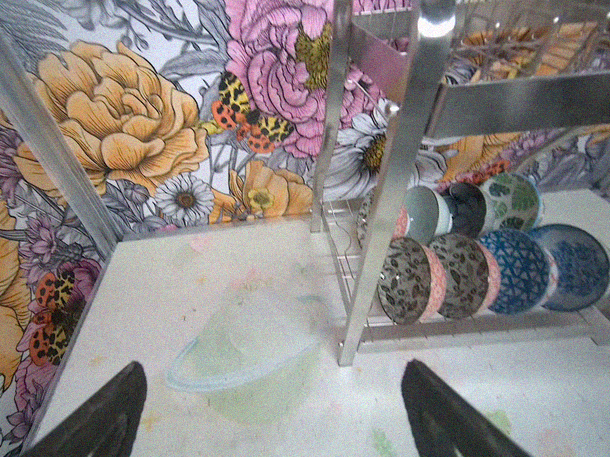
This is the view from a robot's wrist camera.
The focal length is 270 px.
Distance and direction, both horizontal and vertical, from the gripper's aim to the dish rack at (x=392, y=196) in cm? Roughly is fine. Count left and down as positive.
(-9, -2)
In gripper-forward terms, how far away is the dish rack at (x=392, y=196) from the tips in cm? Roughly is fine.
13
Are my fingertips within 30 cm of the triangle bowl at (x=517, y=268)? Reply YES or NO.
NO
